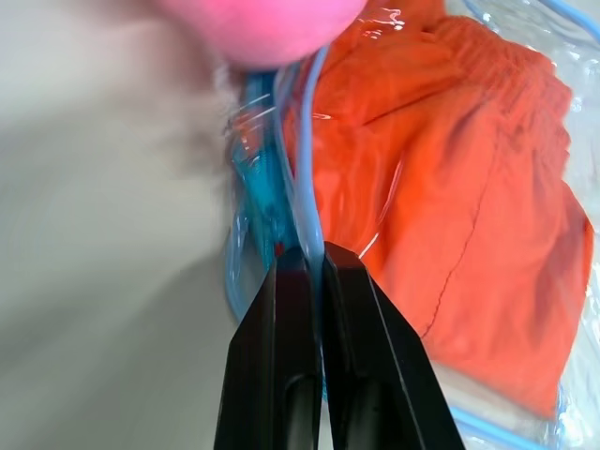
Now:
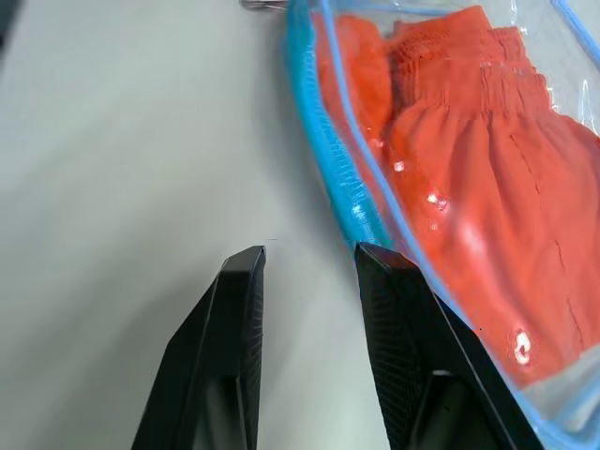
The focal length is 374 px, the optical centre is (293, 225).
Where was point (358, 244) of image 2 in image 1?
on the gripper
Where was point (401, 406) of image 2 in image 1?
on the gripper
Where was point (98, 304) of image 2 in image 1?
out of view
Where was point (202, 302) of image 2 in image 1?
on the gripper
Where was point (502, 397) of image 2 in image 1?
on the gripper
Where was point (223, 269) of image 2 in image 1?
on the gripper
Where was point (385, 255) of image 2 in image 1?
on the gripper
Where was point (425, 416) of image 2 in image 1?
on the gripper
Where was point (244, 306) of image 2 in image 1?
on the gripper
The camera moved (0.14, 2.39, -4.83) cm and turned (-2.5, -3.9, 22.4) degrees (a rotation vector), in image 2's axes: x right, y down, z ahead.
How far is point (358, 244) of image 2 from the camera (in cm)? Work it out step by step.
Match in image 1: it moves with the camera, so can't triangulate
Depth ≈ 9.8 cm
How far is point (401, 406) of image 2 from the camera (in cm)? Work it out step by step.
Match in image 1: it moves with the camera, so can't triangulate
Depth ≈ 6.7 cm
